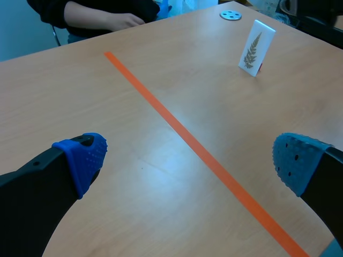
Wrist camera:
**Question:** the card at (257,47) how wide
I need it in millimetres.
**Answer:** 54 mm

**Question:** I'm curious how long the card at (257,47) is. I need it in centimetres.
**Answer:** 11.1 cm

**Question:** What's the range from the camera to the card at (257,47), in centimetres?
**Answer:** 47.8 cm

